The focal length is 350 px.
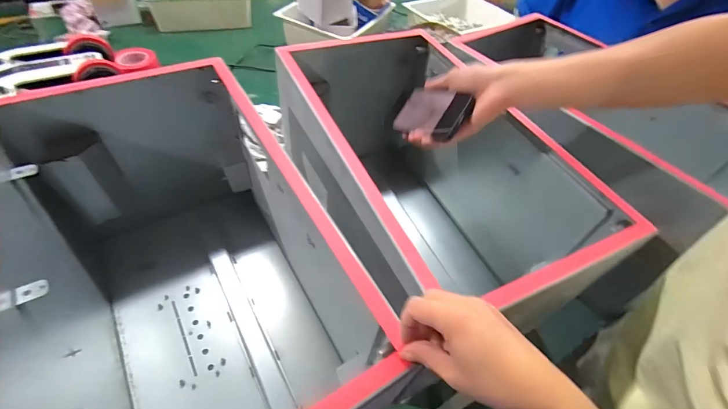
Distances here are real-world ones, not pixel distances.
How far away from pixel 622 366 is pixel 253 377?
0.52 metres

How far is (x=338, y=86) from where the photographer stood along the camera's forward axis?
27.65 inches

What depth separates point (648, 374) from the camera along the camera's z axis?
40.7cm

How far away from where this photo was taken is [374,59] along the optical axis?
0.70 metres

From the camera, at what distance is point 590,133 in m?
0.55

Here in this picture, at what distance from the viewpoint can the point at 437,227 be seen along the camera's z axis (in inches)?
31.45

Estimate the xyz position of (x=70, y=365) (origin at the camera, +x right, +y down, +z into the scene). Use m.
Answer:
(-0.346, 0.190, 0.411)

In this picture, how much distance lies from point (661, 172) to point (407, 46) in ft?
1.56

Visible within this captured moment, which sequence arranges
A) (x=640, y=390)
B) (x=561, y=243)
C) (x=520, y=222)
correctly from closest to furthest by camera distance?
1. (x=640, y=390)
2. (x=561, y=243)
3. (x=520, y=222)

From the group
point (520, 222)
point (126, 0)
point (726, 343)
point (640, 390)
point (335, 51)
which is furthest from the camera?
point (126, 0)

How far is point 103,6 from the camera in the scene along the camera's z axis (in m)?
1.20

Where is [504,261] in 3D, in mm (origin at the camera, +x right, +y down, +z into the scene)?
(265, 107, 656)

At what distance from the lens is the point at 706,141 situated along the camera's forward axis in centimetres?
67.6

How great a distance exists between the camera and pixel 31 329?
0.37 m

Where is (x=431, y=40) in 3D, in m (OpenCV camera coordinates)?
(0.132, -0.321, 0.684)

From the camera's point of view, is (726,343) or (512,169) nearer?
(726,343)

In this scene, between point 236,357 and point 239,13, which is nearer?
point 236,357

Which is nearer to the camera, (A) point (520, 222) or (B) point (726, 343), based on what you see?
(B) point (726, 343)

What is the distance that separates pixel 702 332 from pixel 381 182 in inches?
22.43

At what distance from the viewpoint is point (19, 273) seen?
388mm

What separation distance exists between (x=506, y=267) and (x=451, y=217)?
0.18 metres

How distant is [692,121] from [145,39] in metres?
1.64

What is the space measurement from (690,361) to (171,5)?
5.185 feet
